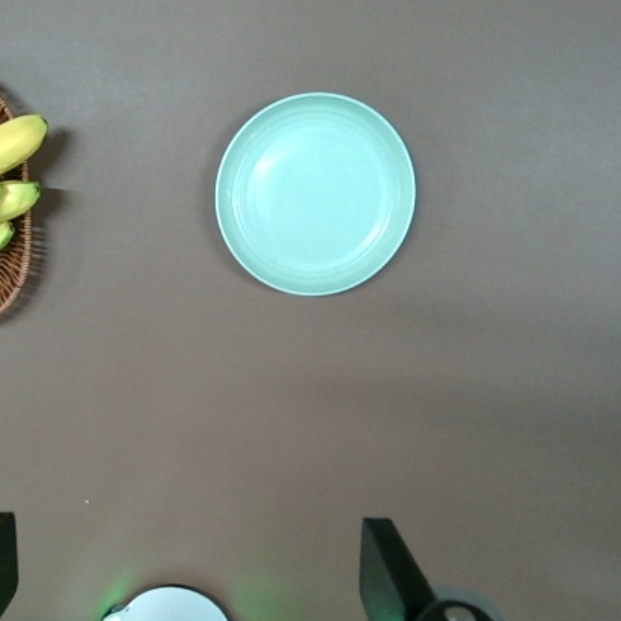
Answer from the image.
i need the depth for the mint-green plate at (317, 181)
~59.9 centimeters

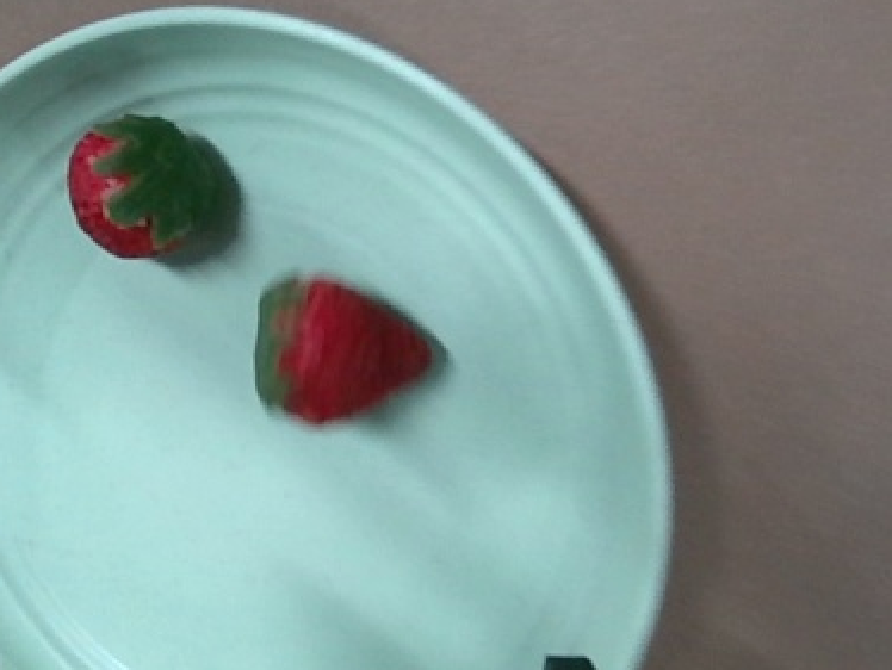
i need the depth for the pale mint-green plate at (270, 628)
~23.5 centimeters

